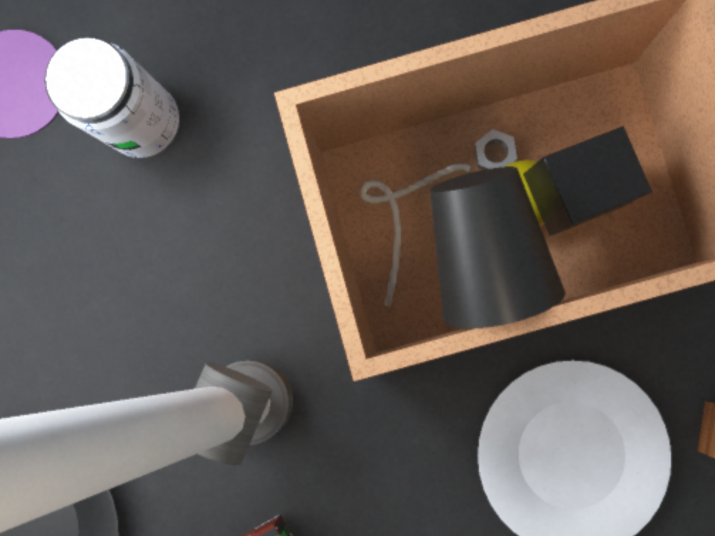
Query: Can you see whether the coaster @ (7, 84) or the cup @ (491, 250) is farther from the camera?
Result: the coaster
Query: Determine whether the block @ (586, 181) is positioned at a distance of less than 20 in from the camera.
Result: no
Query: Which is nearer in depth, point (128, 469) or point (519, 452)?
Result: point (128, 469)
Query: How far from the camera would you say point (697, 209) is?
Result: 28.0 in
